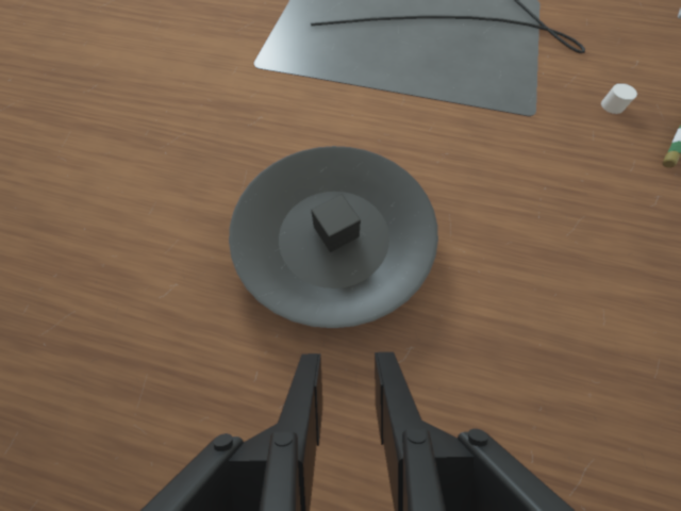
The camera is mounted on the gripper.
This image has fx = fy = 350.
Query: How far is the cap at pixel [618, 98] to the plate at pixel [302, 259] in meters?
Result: 0.343
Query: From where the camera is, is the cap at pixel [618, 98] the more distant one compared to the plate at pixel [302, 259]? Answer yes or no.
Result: yes
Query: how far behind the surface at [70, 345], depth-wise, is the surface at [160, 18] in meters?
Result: 0.173
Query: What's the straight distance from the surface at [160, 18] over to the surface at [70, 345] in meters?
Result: 0.394
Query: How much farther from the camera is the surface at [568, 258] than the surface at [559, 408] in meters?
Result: 0.049
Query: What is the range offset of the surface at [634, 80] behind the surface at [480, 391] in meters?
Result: 0.135
